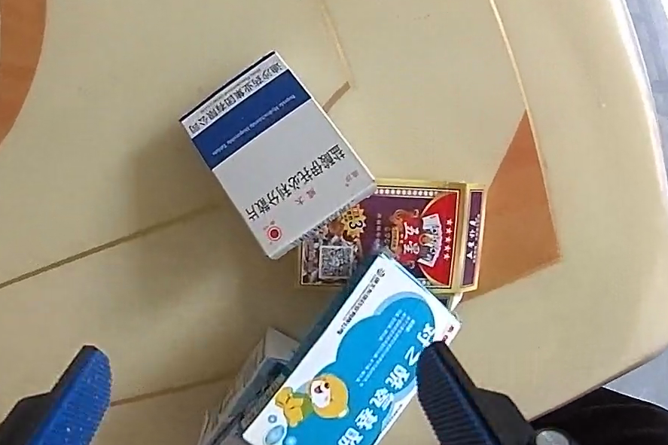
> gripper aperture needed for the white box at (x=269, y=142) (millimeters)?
Somewhere near 59 millimeters.
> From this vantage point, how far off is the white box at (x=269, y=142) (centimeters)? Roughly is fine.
Somewhere near 22 centimeters.
